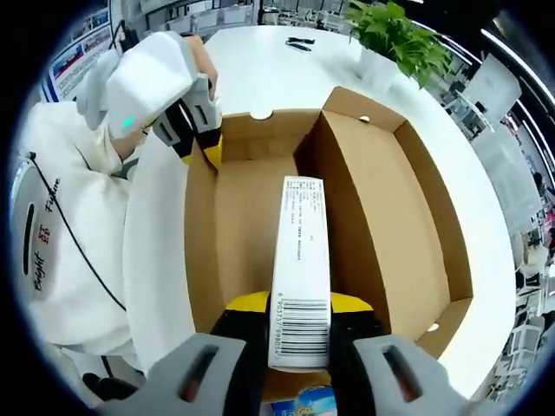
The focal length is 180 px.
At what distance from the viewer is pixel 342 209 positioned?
19.1cm

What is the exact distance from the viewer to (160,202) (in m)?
0.227

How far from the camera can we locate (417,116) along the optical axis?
45.2cm

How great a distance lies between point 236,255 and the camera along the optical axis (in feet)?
0.693

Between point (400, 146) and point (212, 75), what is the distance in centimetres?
28.9

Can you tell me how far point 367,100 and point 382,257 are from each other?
202mm

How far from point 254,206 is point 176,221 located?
4.57 inches

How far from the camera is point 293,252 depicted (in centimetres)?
8.9

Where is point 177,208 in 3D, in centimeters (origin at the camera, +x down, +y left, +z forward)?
(-0.4, 16.6, 22.8)

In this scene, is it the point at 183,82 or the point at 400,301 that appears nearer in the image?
the point at 183,82

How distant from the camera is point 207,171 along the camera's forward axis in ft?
0.681

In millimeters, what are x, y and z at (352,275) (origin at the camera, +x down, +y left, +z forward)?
(66, -62, 175)

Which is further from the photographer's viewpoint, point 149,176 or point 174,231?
point 149,176

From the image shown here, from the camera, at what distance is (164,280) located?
0.185 metres

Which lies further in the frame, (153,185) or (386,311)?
(153,185)

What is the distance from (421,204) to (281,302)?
232mm

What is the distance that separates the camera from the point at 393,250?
0.497 feet

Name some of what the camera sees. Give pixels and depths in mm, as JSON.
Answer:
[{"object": "white carton", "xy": [301, 260], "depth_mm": 86}, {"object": "shoe box", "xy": [381, 234], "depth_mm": 153}, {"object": "white worktop", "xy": [286, 74], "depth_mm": 419}]
